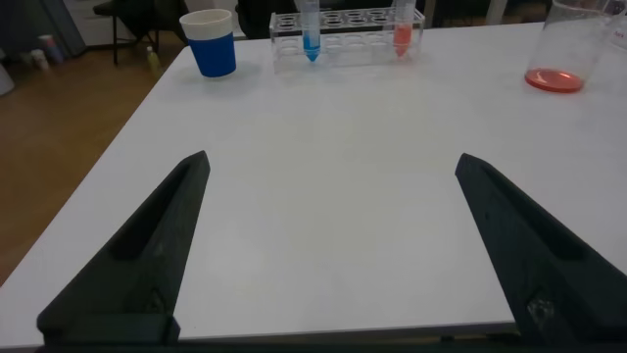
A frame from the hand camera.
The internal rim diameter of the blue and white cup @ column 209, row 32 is 68 millimeters.
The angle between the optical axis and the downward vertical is 47°.
